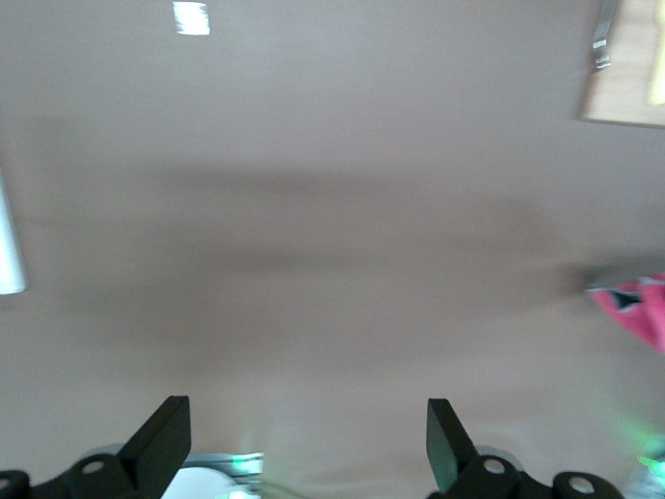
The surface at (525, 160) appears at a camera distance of 57 cm.
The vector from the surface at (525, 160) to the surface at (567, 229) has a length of 14 cm.
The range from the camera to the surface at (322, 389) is 66 cm.
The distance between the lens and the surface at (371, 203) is 55 cm.
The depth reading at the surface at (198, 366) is 61 cm.
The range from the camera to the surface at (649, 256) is 67 cm.
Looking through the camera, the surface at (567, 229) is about 62 cm away.
